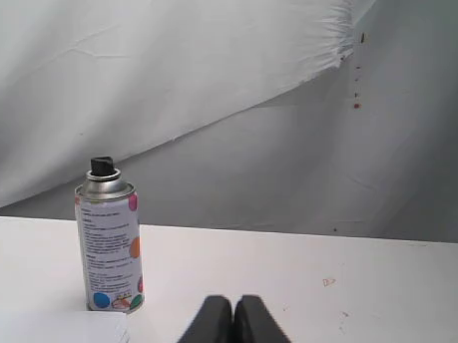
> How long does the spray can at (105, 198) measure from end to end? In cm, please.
Around 15.7cm, longest side.
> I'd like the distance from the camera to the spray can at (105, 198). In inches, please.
Maybe 18.4in.
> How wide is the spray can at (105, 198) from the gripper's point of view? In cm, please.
roughly 5.8cm
